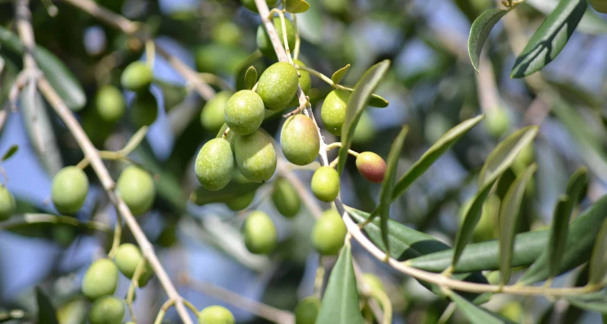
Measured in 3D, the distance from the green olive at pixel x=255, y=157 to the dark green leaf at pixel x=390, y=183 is 0.06 meters.
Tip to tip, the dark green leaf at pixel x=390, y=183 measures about 0.05 meters.
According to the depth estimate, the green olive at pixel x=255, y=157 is 0.36 meters from the camera.
